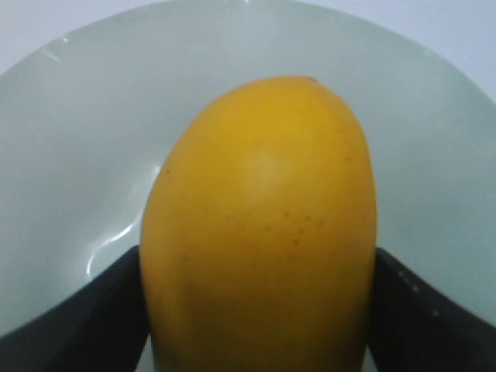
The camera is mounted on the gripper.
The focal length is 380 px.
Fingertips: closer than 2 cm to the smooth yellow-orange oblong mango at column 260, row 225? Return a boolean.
false

